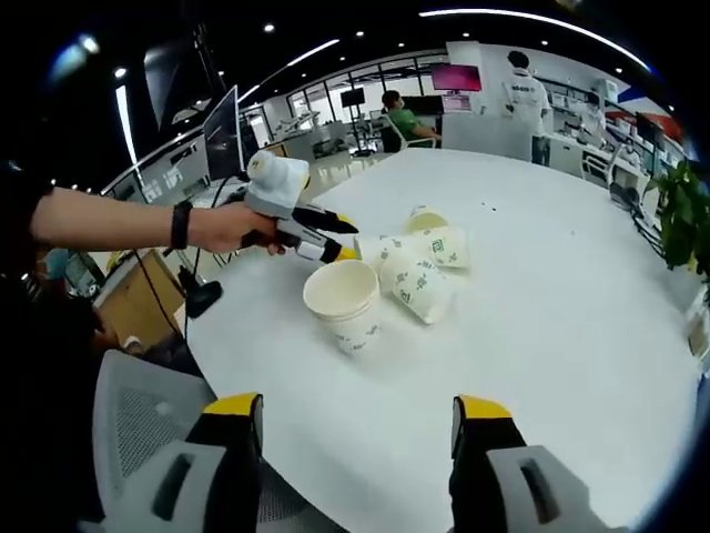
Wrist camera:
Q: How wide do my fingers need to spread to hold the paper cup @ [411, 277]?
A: ~2.4 inches
